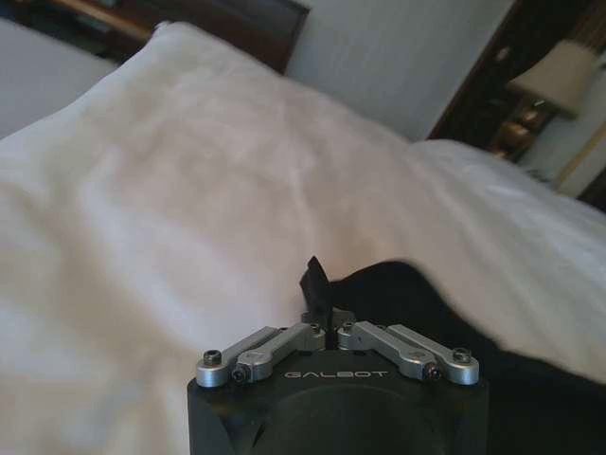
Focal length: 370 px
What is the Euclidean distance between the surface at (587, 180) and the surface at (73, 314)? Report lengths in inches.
I'd say 97.8 in.

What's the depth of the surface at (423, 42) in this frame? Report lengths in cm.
The surface at (423, 42) sits about 313.7 cm away.

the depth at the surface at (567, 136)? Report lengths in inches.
The depth is 87.3 in.

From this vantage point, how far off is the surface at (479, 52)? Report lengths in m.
3.246 m or so.

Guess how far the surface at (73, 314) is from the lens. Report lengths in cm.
The camera is 21.5 cm from the surface at (73, 314).

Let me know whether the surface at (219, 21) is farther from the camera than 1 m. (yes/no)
yes

